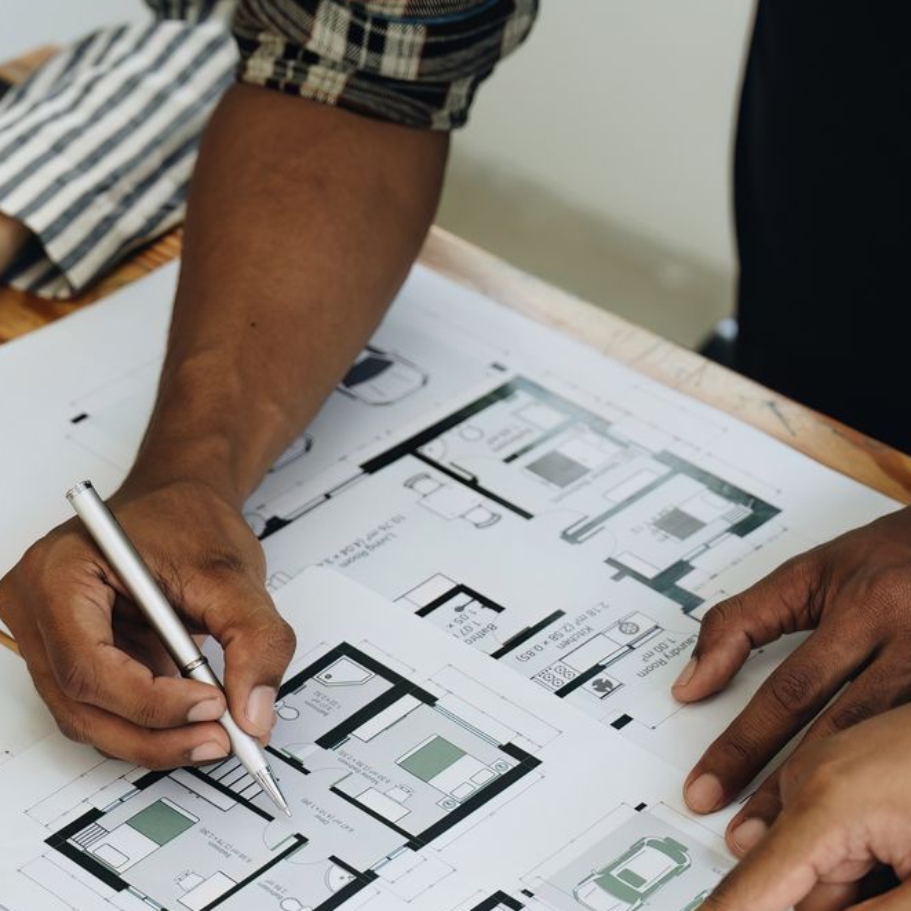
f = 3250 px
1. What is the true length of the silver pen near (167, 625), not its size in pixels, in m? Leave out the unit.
0.15
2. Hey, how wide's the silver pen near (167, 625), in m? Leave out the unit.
0.01
